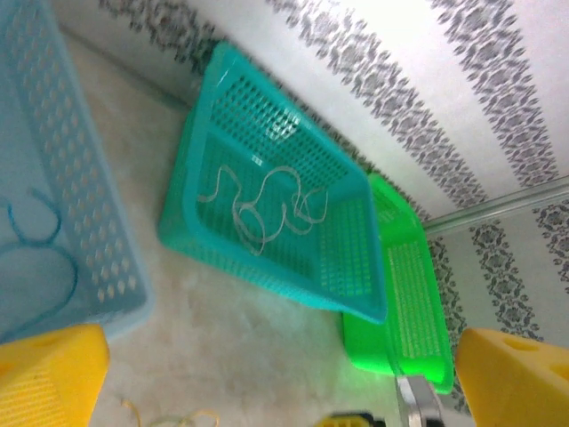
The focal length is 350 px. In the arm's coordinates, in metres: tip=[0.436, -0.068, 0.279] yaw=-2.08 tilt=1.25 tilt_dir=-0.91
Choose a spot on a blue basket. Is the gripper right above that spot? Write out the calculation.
Blue basket: at (99, 223)
Where the gripper would land: left of the image
Error right in the image ≈ 0.007 m
Error up in the image ≈ 0.125 m
Image right, in the arm's axes = (cos(yaw), sin(yaw)) = (cos(-2.08), sin(-2.08)) = (-0.487, -0.873)
Image up, in the arm's axes = (-sin(yaw), cos(yaw)) = (0.873, -0.487)
Move = error right * image right + error up * image up = 0.007 * (-0.487, -0.873) + 0.125 * (0.873, -0.487) = (0.106, -0.067) m
Goal = tip + move = (0.436, -0.068) + (0.106, -0.067) = (0.542, -0.135) m
Distance to move = sqrt(0.106^2 + (-0.067)^2) = 0.125 m
Lined up (within 0.02 m)? 0.125 >= 0.02, so no
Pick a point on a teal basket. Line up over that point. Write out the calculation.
Teal basket: at (259, 268)
Where the gripper would land: left of the image
Error right in the image ≈ 0.136 m
Error up in the image ≈ 0.121 m
Image right, in the arm's axes = (cos(yaw), sin(yaw)) = (cos(-2.08), sin(-2.08)) = (-0.487, -0.873)
Image up, in the arm's axes = (-sin(yaw), cos(yaw)) = (0.873, -0.487)
Move = error right * image right + error up * image up = 0.136 * (-0.487, -0.873) + 0.121 * (0.873, -0.487) = (0.039, -0.178) m
Goal = tip + move = (0.436, -0.068) + (0.039, -0.178) = (0.475, -0.246) m
Distance to move = sqrt(0.039^2 + (-0.178)^2) = 0.182 m
Lined up before the move (within 0.02 m)? 0.182 >= 0.02, so no
